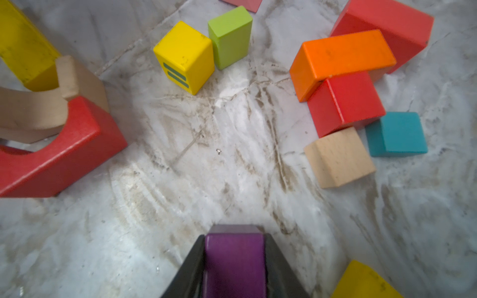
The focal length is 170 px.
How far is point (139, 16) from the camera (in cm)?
15.2
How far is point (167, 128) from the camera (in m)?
0.126
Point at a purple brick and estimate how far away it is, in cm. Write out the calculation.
Pixel: (234, 272)
Opposite edges: (205, 265), (264, 265)
Span in pixels = 264 − 205 = 59 px
Real span ≈ 2.8 cm
Distance = focal length × real span / span in pixels = 170 × 2.8 / 59 = 8.1 cm
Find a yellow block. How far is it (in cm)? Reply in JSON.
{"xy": [182, 51], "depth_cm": 10.9}
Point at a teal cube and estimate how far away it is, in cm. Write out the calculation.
Pixel: (395, 134)
Opposite edges: (391, 112), (399, 156)
Span in pixels = √((399 − 391)² + (156 − 112)²) = 45 px
Real span ≈ 2.9 cm
Distance = focal length × real span / span in pixels = 170 × 2.9 / 45 = 11.0 cm
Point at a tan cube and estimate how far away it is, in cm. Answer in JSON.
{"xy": [338, 157], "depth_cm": 10.4}
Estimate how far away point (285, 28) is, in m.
0.153
